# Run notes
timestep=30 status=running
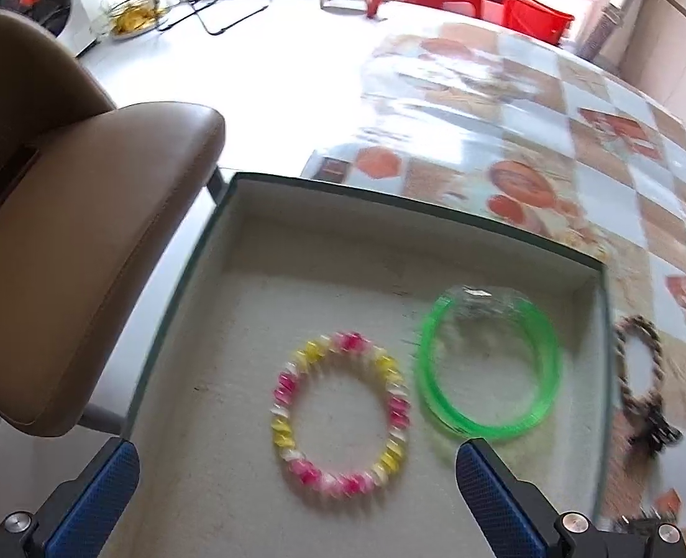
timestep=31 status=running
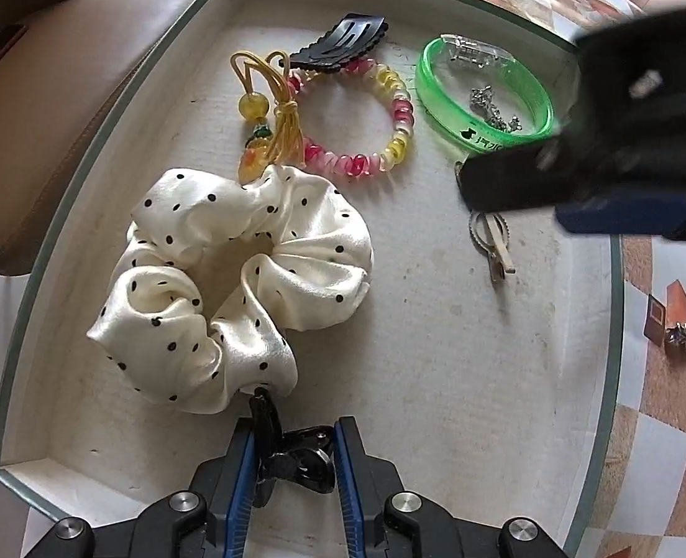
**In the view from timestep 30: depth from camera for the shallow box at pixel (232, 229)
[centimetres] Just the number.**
20.1

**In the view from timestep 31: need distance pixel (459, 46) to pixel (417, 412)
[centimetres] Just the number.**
18.7

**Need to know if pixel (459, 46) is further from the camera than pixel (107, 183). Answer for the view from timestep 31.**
Yes

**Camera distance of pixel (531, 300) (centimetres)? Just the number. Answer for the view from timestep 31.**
15.3

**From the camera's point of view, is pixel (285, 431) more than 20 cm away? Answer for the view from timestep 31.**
No

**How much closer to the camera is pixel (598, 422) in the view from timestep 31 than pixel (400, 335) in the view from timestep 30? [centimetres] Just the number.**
7.5

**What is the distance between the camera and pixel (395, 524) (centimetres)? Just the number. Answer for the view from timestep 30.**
14.5

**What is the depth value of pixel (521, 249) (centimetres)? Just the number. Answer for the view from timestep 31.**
15.9

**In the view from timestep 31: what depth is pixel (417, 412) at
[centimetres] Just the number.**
13.4

